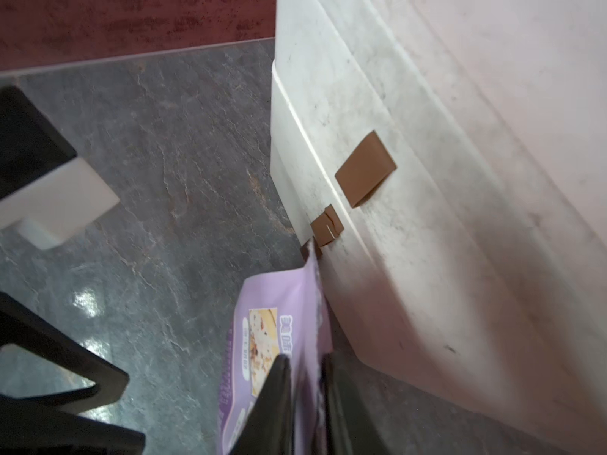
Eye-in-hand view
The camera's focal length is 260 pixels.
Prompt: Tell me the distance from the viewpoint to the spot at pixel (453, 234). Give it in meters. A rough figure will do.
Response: 0.10 m

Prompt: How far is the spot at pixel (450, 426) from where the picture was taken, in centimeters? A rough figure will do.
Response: 28 cm

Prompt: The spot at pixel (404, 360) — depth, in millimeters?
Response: 180 mm

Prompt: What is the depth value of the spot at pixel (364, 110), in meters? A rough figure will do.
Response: 0.11 m

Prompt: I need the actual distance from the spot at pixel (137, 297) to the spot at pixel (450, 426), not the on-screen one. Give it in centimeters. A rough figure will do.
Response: 36 cm

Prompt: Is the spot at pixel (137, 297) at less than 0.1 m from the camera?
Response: No

